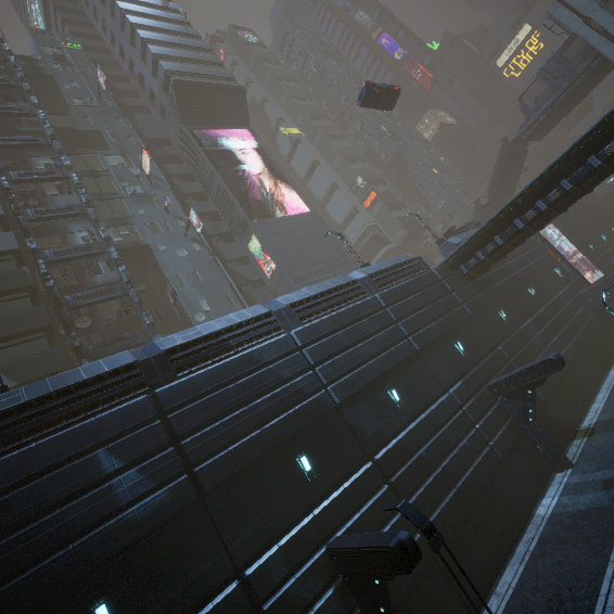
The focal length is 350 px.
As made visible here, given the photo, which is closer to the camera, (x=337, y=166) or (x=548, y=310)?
(x=548, y=310)

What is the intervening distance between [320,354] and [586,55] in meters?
40.7

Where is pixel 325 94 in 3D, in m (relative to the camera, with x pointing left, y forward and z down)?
(-4.14, 79.62, -47.93)

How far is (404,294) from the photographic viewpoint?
19.7m

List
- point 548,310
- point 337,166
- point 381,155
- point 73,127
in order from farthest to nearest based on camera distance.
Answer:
1. point 381,155
2. point 337,166
3. point 73,127
4. point 548,310

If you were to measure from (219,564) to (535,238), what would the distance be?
35290 mm

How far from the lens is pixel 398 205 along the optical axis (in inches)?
2397

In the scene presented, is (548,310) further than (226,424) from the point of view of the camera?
Yes

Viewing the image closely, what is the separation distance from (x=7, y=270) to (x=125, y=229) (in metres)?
10.4

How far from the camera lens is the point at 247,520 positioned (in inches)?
413

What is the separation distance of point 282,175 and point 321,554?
3930 centimetres

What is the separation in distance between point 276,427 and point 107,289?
18.1 metres

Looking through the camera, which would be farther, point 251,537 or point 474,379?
point 474,379

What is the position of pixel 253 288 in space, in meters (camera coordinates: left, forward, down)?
(5.40, 34.40, -1.88)

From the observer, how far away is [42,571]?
789 cm

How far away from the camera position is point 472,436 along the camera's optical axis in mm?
15992

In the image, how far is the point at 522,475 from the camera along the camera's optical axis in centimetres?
1625

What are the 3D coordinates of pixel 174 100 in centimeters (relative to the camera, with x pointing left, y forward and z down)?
(1456, 3781, -2254)

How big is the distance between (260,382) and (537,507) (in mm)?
13543

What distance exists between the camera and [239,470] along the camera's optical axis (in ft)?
36.0

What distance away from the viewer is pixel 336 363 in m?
15.0

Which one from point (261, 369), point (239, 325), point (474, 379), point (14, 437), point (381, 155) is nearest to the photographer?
point (14, 437)

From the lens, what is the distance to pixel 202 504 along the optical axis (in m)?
10.2
